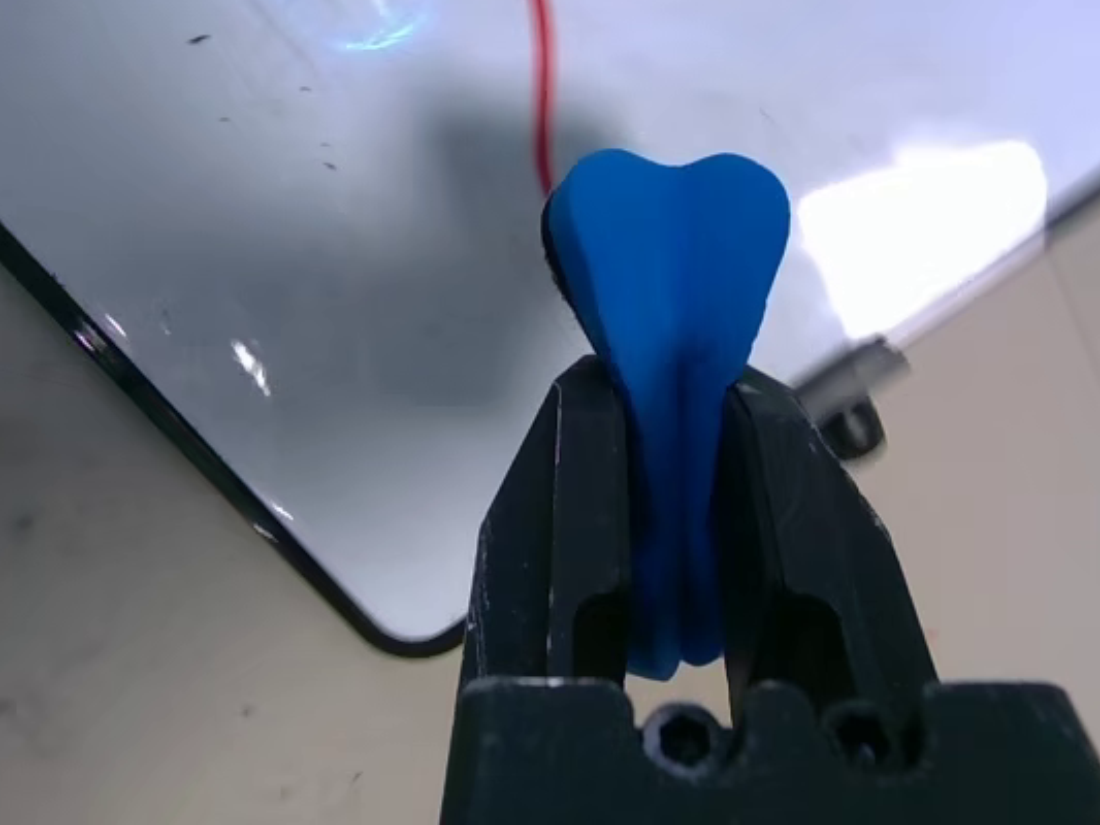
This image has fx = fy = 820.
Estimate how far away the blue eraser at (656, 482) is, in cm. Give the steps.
Physical size ≈ 6.7 cm
Edge pixels: (649, 671), (668, 166)
Size in the image = √((668 - 649)² + (671 - 166)²) = 505 px
Depth = focal length · physical size / size in the image = 820 · 6.7 / 505 = 10.9 cm
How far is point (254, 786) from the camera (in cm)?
14.5
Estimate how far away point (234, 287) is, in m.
0.153
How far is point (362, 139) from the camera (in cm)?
15.0
